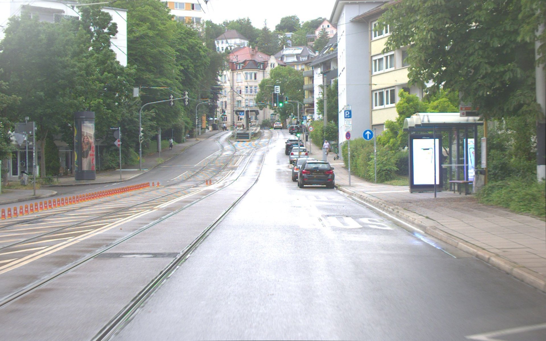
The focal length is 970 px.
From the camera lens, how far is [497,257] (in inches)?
576

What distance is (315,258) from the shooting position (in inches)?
592

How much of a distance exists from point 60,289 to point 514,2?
64.7ft

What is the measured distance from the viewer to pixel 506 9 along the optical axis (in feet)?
93.4

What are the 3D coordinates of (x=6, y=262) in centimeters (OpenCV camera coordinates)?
(-397, 142, 1463)

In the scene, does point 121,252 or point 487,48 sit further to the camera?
point 487,48

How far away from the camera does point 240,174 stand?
7384 centimetres

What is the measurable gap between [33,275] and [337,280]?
4.02 meters

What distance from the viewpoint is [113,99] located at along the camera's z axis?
251ft

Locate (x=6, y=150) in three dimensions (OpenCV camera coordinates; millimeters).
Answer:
(-13076, -818, 48140)

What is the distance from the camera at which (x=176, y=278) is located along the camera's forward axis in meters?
12.5

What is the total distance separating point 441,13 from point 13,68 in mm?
35916

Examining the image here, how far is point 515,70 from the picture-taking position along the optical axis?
26.2 m

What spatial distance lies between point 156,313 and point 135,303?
0.89 meters

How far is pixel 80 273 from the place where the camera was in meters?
13.1

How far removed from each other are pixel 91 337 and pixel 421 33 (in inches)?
885

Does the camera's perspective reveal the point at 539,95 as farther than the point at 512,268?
Yes

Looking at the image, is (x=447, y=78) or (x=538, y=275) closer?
(x=538, y=275)

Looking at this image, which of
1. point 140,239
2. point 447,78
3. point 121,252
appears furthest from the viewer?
point 447,78

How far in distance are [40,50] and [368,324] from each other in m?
52.3

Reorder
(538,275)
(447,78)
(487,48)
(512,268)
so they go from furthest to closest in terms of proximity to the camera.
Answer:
1. (447,78)
2. (487,48)
3. (512,268)
4. (538,275)

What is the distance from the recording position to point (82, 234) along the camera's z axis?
66.3 ft

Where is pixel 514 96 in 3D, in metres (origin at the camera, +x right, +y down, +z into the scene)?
(6.89, -1.98, 27.62)
